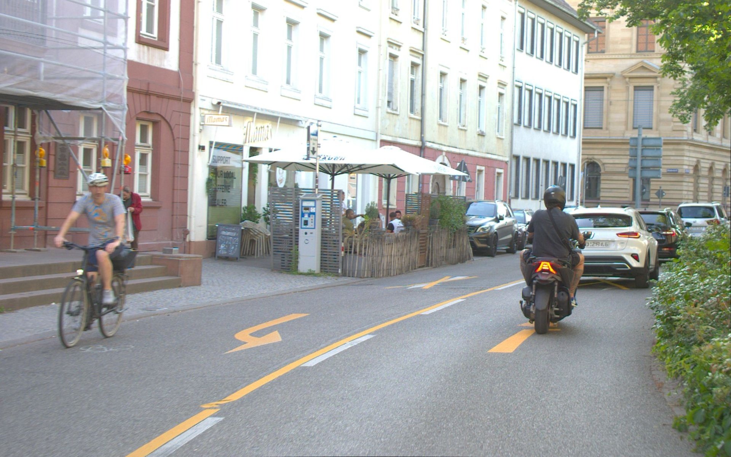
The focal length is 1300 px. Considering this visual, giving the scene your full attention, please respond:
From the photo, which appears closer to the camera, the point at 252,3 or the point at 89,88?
the point at 89,88

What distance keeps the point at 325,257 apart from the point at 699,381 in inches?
732

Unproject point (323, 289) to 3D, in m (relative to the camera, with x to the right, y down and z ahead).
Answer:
(-0.73, 1.20, 24.14)

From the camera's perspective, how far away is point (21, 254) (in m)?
20.9

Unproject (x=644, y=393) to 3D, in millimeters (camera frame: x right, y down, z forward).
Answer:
(2284, 1363, 10579)

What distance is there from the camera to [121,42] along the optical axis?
2525 centimetres

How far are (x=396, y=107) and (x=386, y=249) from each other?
16828 mm

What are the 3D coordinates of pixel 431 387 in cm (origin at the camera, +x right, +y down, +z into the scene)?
(58, 136, 1089)

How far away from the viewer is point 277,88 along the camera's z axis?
3352 cm

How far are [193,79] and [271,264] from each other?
14.5 feet

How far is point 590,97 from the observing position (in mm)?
72351

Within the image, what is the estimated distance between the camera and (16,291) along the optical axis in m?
17.3

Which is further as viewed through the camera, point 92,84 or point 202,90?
point 202,90

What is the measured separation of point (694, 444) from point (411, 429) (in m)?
1.88

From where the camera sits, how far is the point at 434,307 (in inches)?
755

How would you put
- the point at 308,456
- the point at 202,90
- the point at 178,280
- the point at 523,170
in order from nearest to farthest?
the point at 308,456
the point at 178,280
the point at 202,90
the point at 523,170

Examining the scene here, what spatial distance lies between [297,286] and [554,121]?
4337cm

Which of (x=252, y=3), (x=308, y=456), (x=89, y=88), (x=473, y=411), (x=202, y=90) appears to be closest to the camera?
(x=308, y=456)

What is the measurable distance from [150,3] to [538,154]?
3911 cm

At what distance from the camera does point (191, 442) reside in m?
8.37

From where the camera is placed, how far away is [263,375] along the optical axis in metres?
11.7

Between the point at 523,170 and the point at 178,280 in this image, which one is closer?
the point at 178,280

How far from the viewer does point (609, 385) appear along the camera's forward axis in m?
10.9
